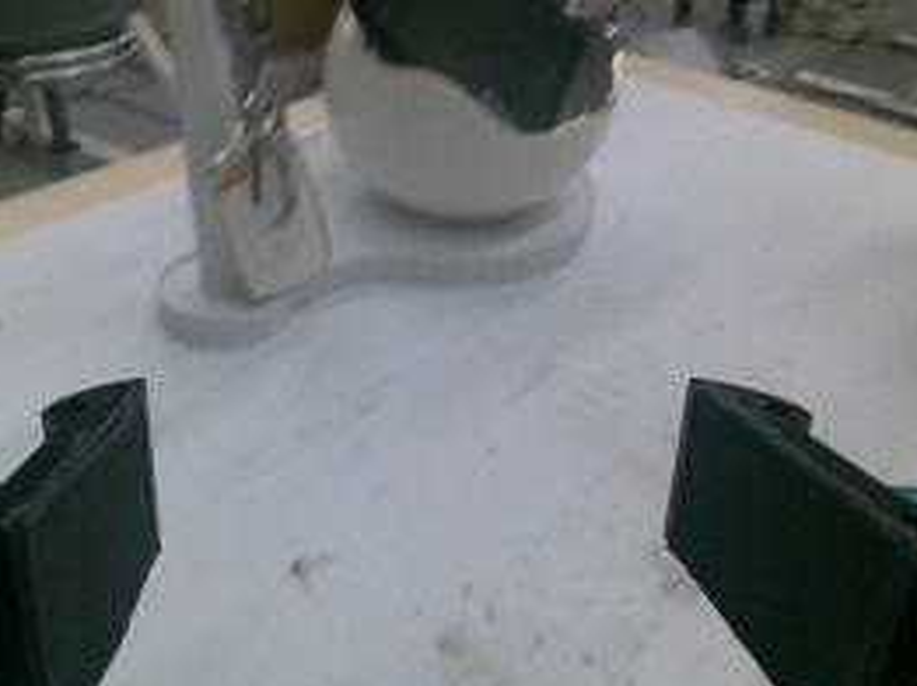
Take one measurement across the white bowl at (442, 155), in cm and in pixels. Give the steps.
Real span ≈ 12.3 cm
Edges: (326, 104), (600, 140)
Span in pixels = sqrt((600 - 326)^2 + (140 - 104)^2) = 276 px
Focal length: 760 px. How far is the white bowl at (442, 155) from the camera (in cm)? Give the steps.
Depth = focal length * real span / span in pixels = 760 * 12.3 / 276 = 33.9 cm
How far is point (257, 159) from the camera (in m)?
0.279
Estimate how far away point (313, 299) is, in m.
0.338
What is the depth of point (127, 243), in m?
0.373
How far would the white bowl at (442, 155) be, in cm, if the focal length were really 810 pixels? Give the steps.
Depth = focal length * real span / span in pixels = 810 * 12.3 / 276 = 36.1 cm
